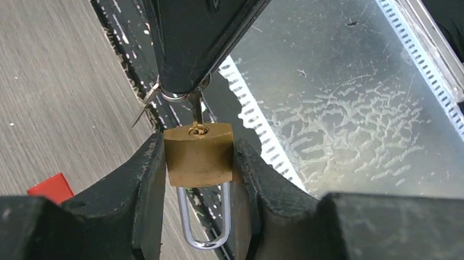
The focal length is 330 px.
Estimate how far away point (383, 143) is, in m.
0.487
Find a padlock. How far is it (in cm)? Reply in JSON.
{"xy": [197, 143], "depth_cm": 13.4}
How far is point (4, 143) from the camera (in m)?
0.315
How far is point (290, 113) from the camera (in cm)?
44.3
